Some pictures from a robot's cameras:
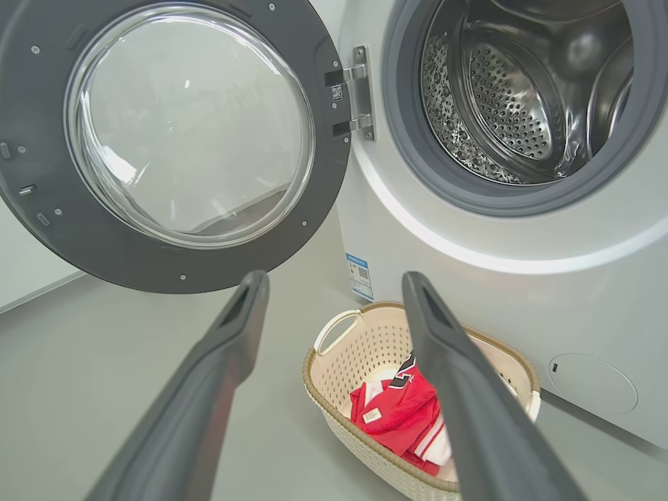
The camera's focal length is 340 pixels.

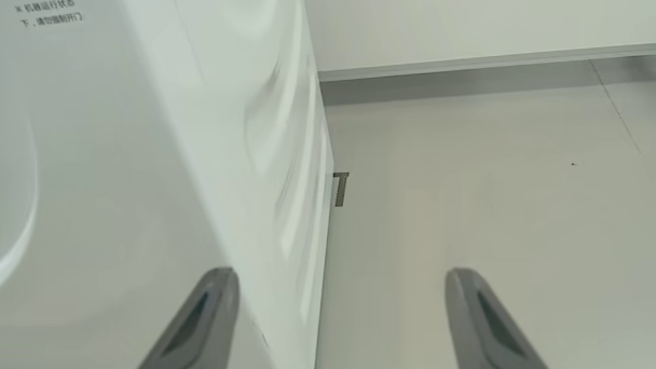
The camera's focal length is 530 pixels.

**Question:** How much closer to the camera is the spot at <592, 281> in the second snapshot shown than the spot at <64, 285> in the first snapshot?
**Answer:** 605mm

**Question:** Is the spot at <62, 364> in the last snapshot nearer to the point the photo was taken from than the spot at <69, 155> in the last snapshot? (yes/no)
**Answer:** No

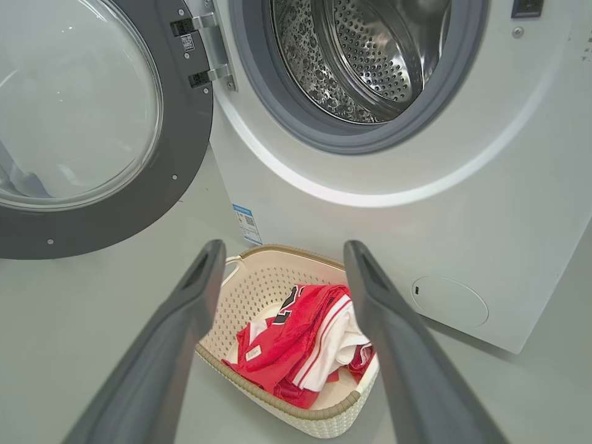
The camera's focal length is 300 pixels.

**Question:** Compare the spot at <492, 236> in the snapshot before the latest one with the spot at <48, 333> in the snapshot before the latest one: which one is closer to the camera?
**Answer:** The spot at <48, 333> in the snapshot before the latest one

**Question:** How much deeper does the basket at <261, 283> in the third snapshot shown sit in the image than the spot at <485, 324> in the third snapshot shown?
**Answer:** Around 130mm

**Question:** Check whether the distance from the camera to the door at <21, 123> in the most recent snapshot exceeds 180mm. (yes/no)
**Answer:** Yes

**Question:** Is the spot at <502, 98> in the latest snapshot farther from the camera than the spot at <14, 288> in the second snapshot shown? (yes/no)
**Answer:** No

